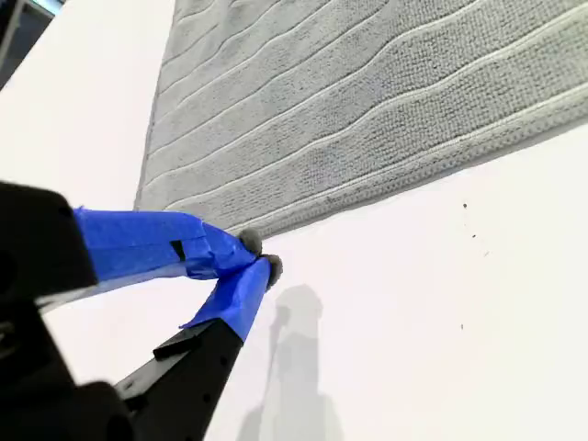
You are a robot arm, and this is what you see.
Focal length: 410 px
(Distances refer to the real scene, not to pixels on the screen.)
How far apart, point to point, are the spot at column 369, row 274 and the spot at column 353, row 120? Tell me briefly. Just about 6.4 centimeters.
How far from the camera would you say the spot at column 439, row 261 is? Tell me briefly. Roughly 12.5 centimeters.
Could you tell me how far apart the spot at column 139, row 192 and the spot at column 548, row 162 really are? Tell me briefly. Around 24.1 centimeters, point to point.
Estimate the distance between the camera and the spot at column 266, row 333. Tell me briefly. Somewhere near 16.2 centimeters.
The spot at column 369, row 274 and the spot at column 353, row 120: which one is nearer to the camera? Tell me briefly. The nearer one is the spot at column 369, row 274.
